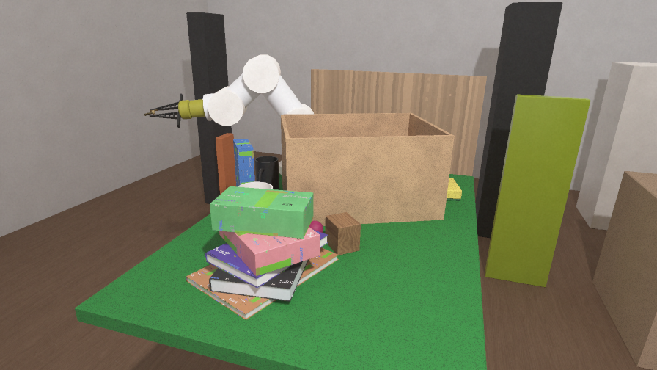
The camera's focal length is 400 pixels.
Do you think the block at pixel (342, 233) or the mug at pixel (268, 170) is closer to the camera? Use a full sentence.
Looking at the block at pixel (342, 233) and the mug at pixel (268, 170), what sits nearer the lens is the block.
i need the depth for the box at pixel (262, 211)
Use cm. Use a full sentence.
The camera is separated from the box at pixel (262, 211) by 71 cm.
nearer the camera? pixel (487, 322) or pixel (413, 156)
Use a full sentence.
The nearer to the camera, of pixel (487, 322) and pixel (413, 156), is pixel (413, 156).
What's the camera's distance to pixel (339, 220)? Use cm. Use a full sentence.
The range from the camera to pixel (339, 220) is 87 cm.
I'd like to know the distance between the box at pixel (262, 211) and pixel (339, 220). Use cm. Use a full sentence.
The estimated distance from pixel (339, 220) to the box at pixel (262, 211) is 21 cm.
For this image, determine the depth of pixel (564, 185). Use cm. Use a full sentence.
Pixel (564, 185) appears at a camera distance of 199 cm.
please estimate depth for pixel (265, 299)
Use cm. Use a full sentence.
In camera coordinates, pixel (265, 299) has a depth of 69 cm.
